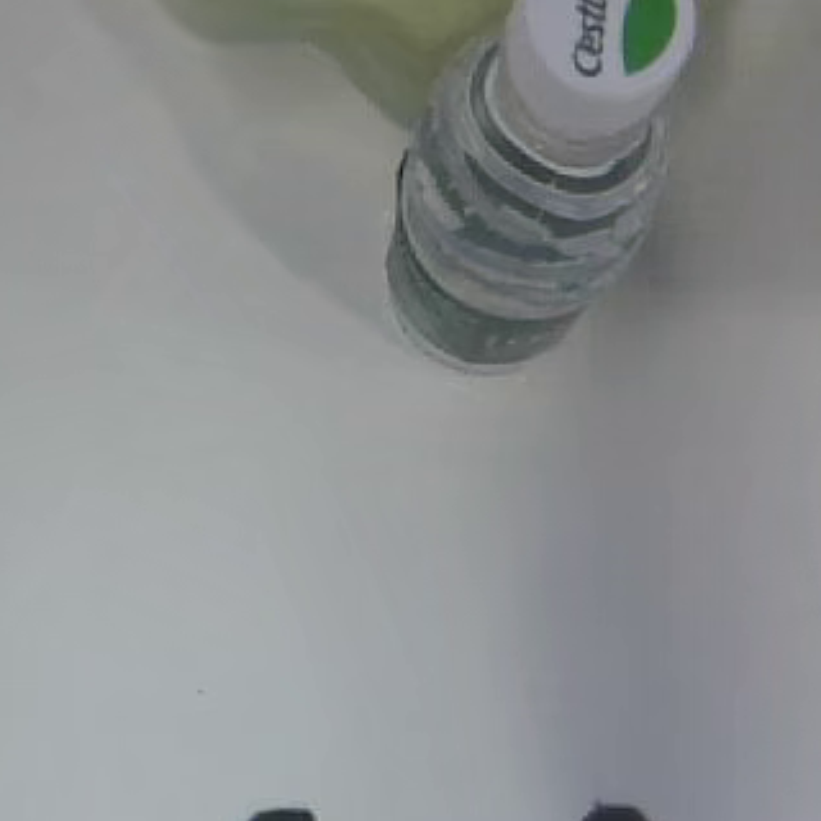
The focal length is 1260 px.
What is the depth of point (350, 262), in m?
0.395
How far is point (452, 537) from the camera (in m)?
0.394
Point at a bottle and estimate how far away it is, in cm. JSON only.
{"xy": [532, 173], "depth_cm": 25.7}
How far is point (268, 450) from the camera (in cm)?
39.1
